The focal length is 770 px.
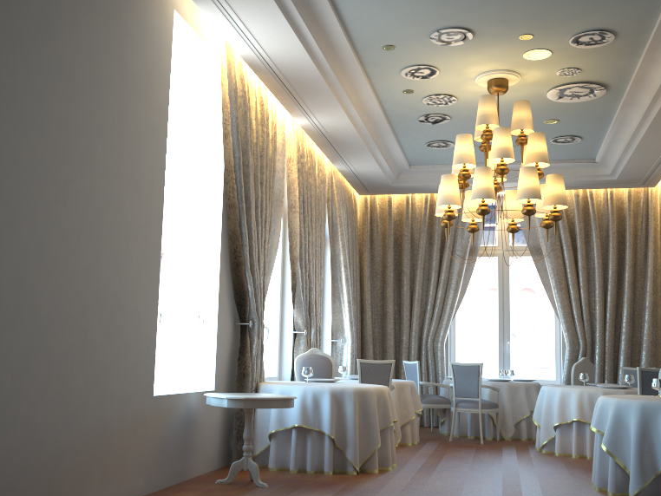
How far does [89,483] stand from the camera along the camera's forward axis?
5160 mm

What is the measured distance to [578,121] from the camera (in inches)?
409

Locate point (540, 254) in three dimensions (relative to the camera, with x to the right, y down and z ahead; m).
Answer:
(3.60, 0.11, 13.37)

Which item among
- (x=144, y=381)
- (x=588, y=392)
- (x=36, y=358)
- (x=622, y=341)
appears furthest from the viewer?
(x=622, y=341)

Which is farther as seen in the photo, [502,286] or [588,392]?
[502,286]

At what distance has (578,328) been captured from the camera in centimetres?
1279

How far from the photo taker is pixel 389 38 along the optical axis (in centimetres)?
780

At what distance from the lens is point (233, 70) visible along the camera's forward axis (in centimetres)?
777

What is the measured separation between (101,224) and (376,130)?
5.97 metres

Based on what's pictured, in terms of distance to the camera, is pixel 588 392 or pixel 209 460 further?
pixel 588 392

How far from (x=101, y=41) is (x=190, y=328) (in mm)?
3178

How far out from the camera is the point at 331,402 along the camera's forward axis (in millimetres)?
7510

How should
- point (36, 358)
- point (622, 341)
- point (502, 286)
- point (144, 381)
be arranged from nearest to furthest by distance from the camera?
1. point (36, 358)
2. point (144, 381)
3. point (622, 341)
4. point (502, 286)

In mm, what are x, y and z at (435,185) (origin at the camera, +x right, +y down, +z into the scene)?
(1762, -1064, 13097)

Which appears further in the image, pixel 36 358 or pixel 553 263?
pixel 553 263

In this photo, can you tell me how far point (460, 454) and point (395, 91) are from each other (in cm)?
445

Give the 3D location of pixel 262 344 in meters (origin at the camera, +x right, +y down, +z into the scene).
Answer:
(-0.72, 1.03, 8.13)

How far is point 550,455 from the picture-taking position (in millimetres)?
9571

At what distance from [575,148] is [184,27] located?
22.6 ft

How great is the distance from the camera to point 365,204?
46.0ft

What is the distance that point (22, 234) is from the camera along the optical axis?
445 centimetres

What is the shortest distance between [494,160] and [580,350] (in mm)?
5576

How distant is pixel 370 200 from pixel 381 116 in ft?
13.3
